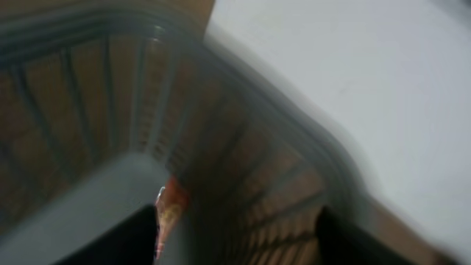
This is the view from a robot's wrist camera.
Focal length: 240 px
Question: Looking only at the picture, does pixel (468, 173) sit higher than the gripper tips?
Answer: Yes

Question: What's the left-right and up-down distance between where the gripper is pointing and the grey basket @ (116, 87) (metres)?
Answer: Left 0.135 metres / up 0.001 metres

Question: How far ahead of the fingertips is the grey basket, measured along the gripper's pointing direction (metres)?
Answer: 0.191 metres

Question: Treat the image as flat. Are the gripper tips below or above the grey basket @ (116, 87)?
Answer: Below

